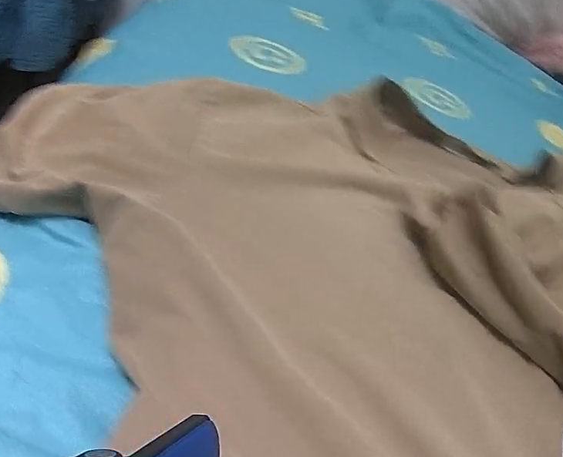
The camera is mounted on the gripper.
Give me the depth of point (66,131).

It's about 36 centimetres away.

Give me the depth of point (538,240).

It's about 38 centimetres away.

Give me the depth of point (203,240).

It's about 32 centimetres away.

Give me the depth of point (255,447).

It's about 23 centimetres away.

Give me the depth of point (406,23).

It's about 78 centimetres away.

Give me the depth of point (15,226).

It's about 31 centimetres away.

